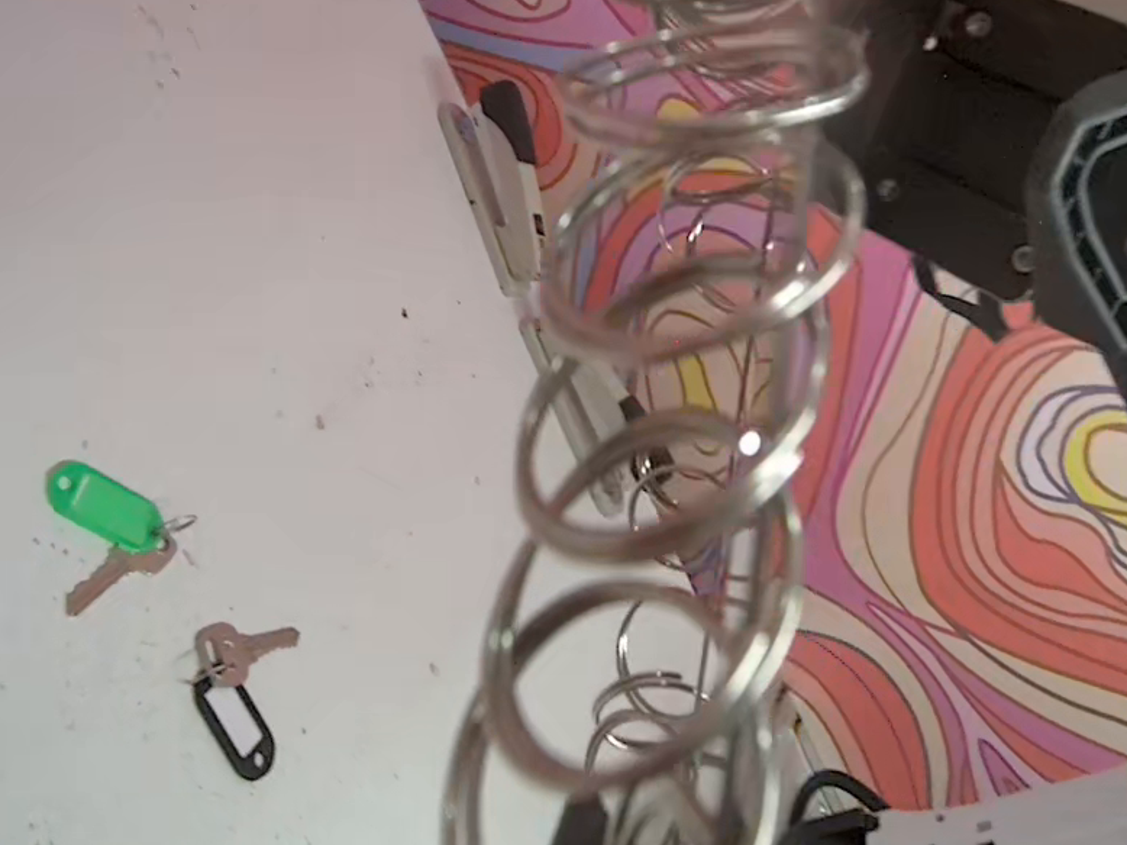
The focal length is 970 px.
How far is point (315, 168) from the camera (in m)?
0.604
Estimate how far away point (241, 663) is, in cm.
41.7
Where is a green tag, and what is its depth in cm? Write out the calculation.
Position in the image: (87, 494)
Opposite edges: (48, 475), (159, 539)
Size in pixels = √((159 - 48)² + (539 - 475)²) = 128 px
True size ≈ 4.9 cm
Distance from the camera = focal length × true size / size in pixels = 970 × 4.9 / 128 = 37.1 cm
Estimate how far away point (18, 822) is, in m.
0.325
